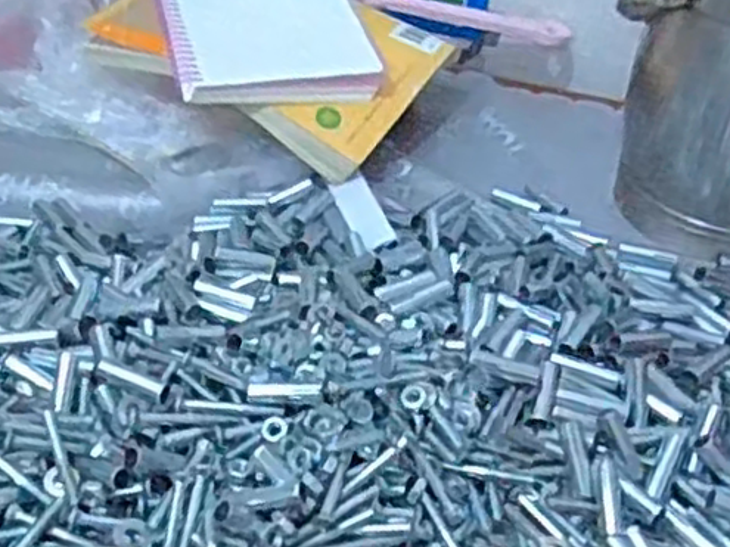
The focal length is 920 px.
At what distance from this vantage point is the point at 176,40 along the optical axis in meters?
0.685

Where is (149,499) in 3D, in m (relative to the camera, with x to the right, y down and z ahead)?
(-0.103, 0.107, 0.431)

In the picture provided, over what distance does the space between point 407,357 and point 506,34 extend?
440 millimetres

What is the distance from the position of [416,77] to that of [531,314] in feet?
0.808

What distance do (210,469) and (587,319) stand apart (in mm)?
238

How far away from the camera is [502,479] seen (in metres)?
0.463

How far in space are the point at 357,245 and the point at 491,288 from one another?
9.6cm

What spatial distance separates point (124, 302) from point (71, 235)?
10.8 cm

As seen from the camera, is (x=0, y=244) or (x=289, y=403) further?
(x=0, y=244)

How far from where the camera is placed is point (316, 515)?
42.9 cm

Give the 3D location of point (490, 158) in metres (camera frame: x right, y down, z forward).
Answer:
(0.099, -0.091, 0.740)

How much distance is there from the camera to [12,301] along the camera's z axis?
55.3 centimetres

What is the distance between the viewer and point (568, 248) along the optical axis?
24.20 inches

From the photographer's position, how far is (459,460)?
0.458 meters

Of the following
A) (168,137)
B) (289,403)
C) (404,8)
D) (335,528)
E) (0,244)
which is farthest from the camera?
(404,8)

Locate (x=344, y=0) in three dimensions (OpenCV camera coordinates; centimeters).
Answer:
(-1.7, -21.2, 72.6)

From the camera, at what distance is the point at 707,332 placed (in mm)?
574

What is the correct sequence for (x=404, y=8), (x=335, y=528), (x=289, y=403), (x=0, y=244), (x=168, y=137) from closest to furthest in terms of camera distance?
(x=335, y=528), (x=289, y=403), (x=0, y=244), (x=168, y=137), (x=404, y=8)

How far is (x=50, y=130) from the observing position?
720 mm

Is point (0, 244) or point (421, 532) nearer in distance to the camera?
point (421, 532)

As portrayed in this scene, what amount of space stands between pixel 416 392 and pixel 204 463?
112mm

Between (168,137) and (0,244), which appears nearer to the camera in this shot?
(0,244)

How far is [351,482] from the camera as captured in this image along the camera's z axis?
44.3cm
